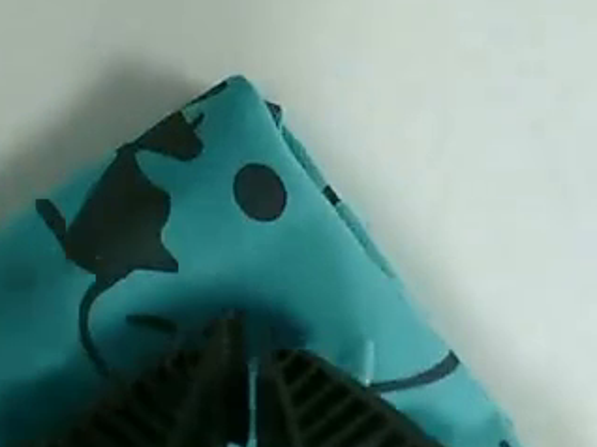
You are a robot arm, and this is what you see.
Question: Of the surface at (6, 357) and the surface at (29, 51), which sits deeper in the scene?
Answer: The surface at (29, 51)

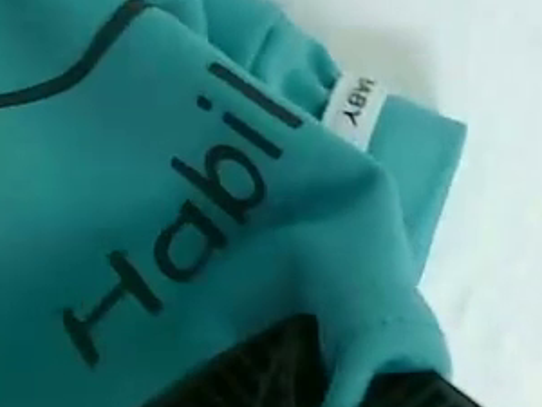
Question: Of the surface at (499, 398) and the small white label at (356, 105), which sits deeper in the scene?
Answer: The surface at (499, 398)

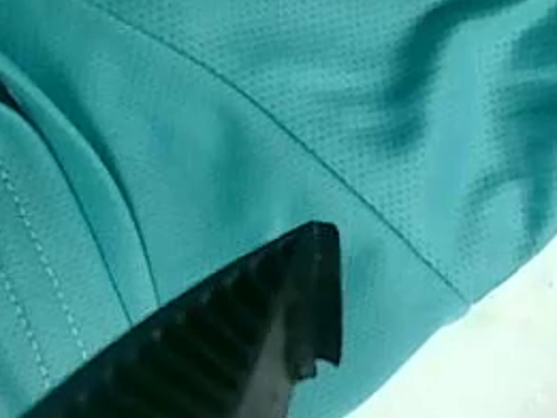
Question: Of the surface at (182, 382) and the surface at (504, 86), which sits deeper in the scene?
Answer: The surface at (504, 86)

